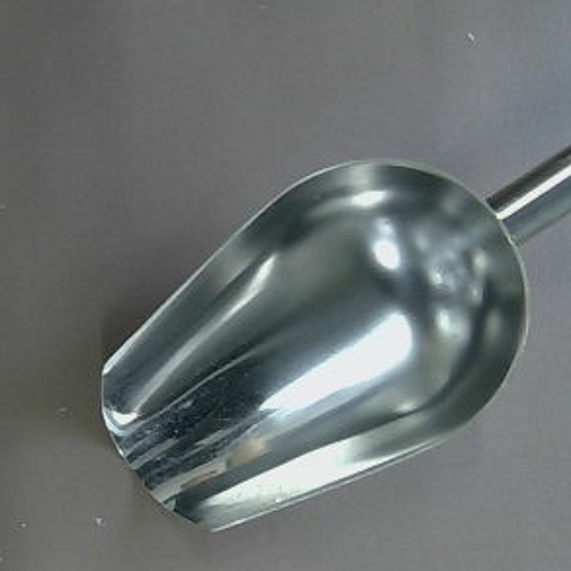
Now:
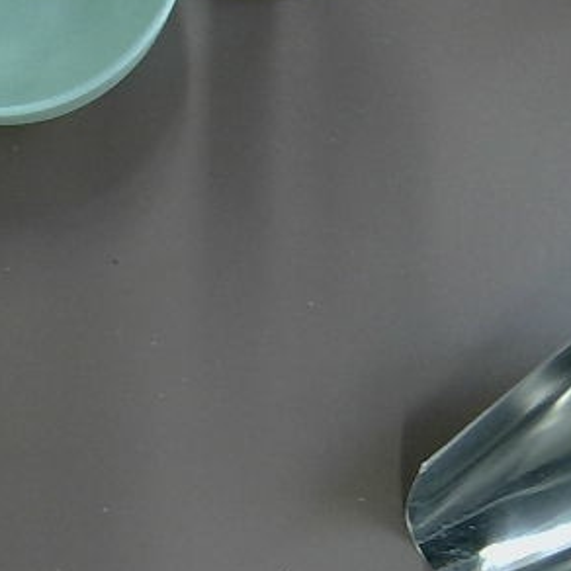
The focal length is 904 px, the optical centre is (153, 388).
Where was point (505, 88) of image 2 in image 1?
out of view
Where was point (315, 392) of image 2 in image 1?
[10, 296]
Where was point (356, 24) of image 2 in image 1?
out of view
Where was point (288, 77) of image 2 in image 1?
out of view
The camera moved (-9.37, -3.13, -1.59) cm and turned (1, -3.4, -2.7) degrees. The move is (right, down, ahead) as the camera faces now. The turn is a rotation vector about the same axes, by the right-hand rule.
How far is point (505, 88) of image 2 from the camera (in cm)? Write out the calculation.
Same point in image 1: out of view, so can't triangulate
Depth by eye ≈ 34.8 cm
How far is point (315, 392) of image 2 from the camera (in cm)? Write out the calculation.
Same point in image 1: (10, 296)
Lens distortion: small
Corrected for the turn = (10, 296) rotated by (-1, 3.4, 2.7) degrees = (69, 307)
Shift in x = 69 − 315 = -246 px
Pixels from centre = 69 − 153 = -84 px
Depth = (focal length × move right − pixels from centre × move ahead) ÷ shift = (904 × (-9.37) − (-84) × (-1.59)) ÷ (-246) = (-8470.48 − 133.56) ÷ (-246) = -8604.04 ÷ (-246) = 35.0 cm
